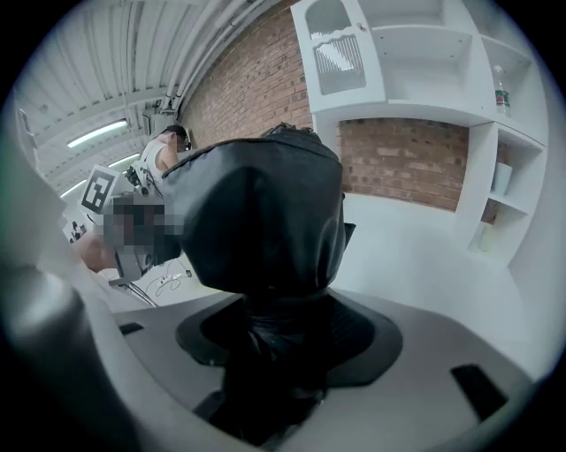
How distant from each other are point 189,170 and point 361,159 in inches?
34.58

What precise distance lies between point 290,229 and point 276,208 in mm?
14

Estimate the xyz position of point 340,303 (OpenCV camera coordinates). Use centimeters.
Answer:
(3.6, 5.0, 7.5)

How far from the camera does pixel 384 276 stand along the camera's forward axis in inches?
12.92

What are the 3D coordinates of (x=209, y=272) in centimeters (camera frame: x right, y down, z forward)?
(-4.9, 3.0, 7.7)

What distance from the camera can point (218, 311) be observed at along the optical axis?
0.216 feet

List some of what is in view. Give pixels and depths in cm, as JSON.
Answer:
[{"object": "folded black umbrella", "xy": [264, 207], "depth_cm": 7.2}]

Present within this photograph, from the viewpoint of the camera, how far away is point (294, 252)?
3.06 inches

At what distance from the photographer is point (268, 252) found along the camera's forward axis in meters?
0.08

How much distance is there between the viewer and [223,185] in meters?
0.07

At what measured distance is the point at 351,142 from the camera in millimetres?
674

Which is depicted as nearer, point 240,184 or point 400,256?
point 240,184

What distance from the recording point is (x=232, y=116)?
1174 mm

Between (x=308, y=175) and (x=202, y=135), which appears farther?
(x=202, y=135)

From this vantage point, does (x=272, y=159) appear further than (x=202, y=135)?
No

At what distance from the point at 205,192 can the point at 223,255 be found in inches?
1.48

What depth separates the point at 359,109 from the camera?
0.41 m

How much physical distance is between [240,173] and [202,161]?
1.04 inches
